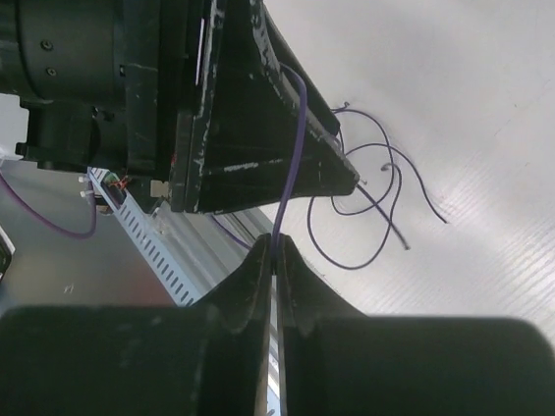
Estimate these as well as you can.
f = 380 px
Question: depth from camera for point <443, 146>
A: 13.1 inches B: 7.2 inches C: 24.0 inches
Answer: A: 13.1 inches

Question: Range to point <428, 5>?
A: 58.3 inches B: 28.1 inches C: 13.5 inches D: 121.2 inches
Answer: C: 13.5 inches

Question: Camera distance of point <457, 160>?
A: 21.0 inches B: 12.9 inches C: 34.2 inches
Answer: B: 12.9 inches

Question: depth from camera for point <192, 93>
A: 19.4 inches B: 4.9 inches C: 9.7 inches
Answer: B: 4.9 inches

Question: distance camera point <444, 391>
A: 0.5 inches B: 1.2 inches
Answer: B: 1.2 inches

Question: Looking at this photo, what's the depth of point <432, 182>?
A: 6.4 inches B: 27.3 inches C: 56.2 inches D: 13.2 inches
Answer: D: 13.2 inches

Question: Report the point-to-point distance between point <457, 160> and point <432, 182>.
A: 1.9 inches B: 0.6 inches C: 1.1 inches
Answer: C: 1.1 inches

